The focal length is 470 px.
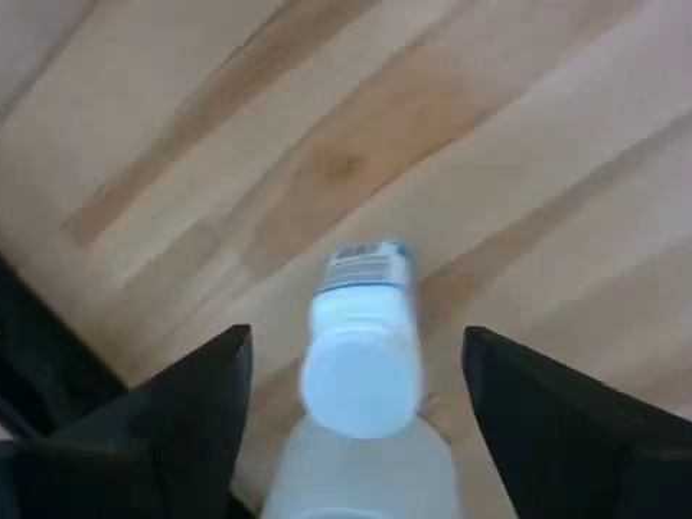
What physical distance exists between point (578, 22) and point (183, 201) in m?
0.184

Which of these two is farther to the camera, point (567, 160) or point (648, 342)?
point (648, 342)

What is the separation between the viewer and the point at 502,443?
89 mm

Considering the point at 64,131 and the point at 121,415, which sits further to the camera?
the point at 64,131

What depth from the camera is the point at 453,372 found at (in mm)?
243

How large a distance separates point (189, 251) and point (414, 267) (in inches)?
4.49

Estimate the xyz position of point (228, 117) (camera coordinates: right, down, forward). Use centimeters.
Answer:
(-5.4, -6.4, 20.9)

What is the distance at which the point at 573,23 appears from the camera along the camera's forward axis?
0.593 ft

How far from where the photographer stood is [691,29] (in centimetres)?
17.7

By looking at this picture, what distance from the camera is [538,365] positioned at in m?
0.085

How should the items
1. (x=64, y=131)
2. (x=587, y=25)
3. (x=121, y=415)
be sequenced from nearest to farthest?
(x=121, y=415), (x=587, y=25), (x=64, y=131)

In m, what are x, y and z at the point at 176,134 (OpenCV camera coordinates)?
(-0.080, -0.059, 0.215)

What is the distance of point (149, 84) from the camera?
20.8 centimetres

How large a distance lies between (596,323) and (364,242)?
0.375ft

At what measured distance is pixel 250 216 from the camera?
0.741 feet

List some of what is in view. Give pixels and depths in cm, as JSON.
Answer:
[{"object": "white-capped white plastic bottle", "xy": [362, 353], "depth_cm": 15.5}]

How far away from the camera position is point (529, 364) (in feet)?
0.278

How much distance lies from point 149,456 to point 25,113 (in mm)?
234
